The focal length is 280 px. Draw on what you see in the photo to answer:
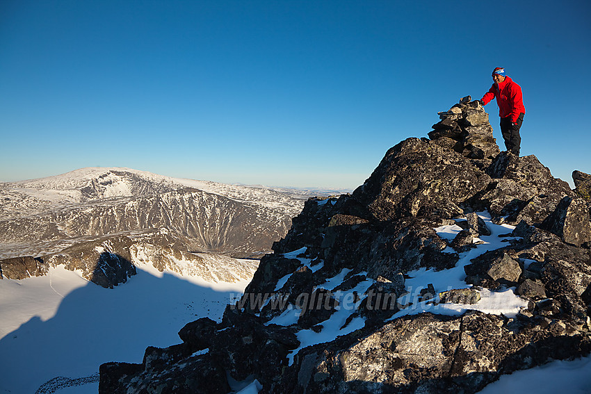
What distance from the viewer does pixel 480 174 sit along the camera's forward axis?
59.8ft

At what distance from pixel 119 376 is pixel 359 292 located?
1467cm

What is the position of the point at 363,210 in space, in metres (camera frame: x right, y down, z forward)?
(5.35, 1.09, 21.72)

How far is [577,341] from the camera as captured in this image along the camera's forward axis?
7328 millimetres

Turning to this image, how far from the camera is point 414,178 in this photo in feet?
61.4

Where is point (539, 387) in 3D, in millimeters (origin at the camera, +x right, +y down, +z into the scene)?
(5897, 4610, 6723)

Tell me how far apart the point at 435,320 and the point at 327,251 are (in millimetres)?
13345

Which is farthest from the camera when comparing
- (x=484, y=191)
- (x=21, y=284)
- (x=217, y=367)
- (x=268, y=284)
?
(x=21, y=284)

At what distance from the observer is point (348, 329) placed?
38.4 ft

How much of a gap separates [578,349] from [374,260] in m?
9.68

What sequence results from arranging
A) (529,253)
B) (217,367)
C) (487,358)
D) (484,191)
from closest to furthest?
(487,358), (529,253), (217,367), (484,191)

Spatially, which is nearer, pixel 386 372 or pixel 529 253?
pixel 386 372

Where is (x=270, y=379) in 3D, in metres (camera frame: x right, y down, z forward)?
(-0.97, 6.96, 10.57)

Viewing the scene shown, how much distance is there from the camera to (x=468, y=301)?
8.94 metres

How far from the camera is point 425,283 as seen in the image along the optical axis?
11359 mm

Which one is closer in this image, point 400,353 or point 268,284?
point 400,353

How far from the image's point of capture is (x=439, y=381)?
299 inches

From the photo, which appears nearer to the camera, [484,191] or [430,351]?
[430,351]

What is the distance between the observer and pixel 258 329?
13.6m

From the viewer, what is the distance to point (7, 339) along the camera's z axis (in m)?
47.0

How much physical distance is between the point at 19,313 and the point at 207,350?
218 feet

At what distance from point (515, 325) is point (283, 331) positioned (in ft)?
29.3

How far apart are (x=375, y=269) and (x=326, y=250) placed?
6248 mm
